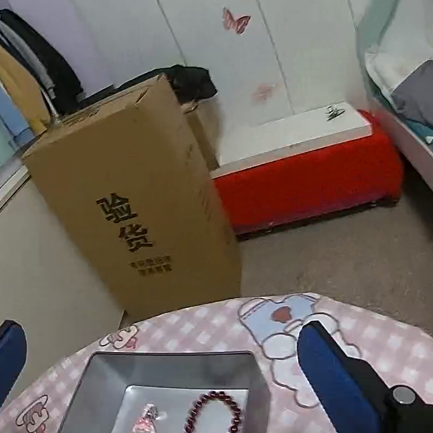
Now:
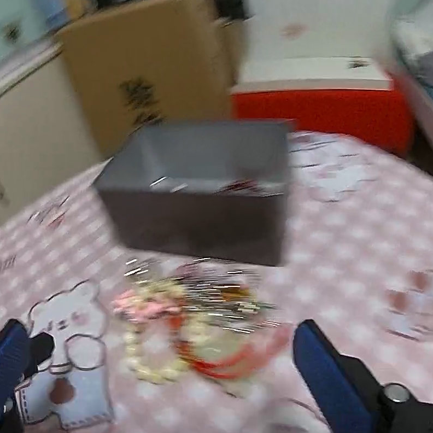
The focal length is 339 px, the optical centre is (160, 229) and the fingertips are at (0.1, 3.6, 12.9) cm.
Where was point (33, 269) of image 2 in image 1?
out of view
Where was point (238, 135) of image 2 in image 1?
[197, 359]
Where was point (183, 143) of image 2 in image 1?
[141, 364]
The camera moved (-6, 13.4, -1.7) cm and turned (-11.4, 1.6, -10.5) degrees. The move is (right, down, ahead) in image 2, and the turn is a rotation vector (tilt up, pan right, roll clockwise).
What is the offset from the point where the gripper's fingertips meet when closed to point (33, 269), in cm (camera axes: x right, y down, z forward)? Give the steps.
In image 1: out of view, so can't triangulate
Estimated depth: about 30.6 cm
Right of the camera: about -12.1 cm
Down from the camera: about 3.8 cm
Offset = (right, down, depth) - fingertips = (-12.1, 3.8, 30.6) - (0.1, 3.6, 12.9) = (-12.2, 0.2, 17.7) cm
Between the fingers? no
